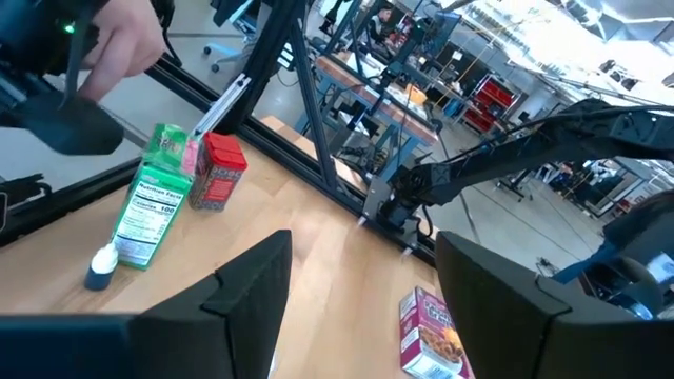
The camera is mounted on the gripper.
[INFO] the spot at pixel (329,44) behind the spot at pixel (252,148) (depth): 1.28 meters.
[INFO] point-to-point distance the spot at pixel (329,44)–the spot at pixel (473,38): 3.99 meters.
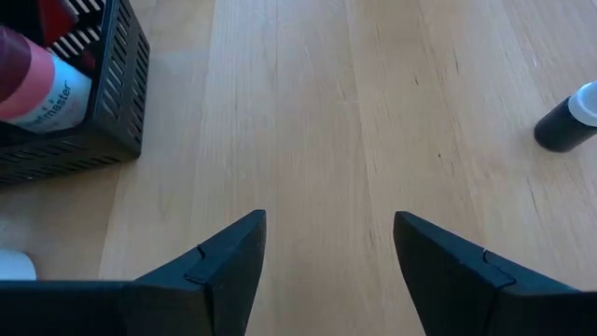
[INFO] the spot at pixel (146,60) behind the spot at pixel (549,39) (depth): 0.03 meters.
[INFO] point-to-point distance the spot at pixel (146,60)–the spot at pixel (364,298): 0.20 meters.
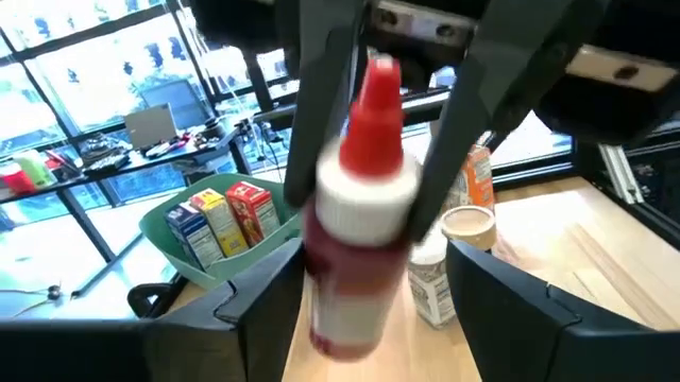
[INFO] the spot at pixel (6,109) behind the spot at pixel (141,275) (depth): 0.78 meters.
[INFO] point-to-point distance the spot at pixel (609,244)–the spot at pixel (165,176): 3.81 meters.
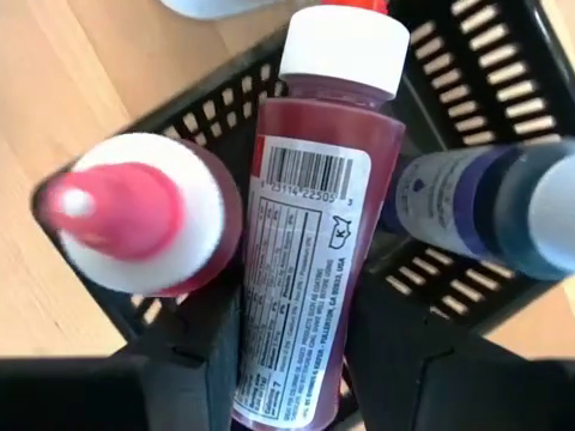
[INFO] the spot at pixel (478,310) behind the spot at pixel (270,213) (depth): 0.05 meters.
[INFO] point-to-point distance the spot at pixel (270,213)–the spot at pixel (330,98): 0.03 meters.
